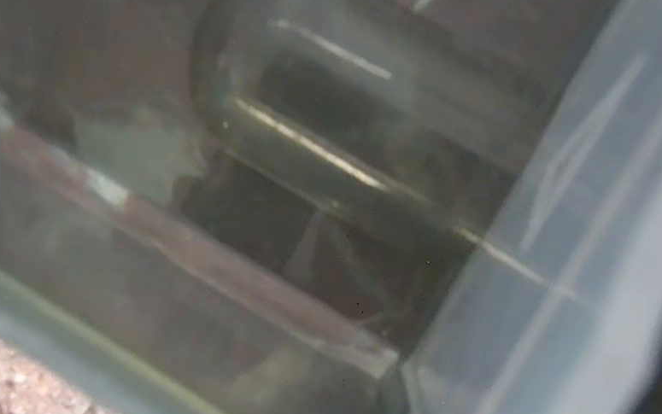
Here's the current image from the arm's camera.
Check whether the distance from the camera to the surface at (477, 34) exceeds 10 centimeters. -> No
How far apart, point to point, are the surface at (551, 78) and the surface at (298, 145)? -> Close to 3.5 centimeters.
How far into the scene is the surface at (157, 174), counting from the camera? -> Close to 8.9 centimeters.
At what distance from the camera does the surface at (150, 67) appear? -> 9.0 centimeters from the camera.
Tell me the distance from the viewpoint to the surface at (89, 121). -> Somewhere near 9.1 centimeters.
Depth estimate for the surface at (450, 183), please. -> The surface at (450, 183) sits about 8.4 centimeters away.
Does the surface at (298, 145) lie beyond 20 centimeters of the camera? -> No
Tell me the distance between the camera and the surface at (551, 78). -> It's 8.3 centimeters away.
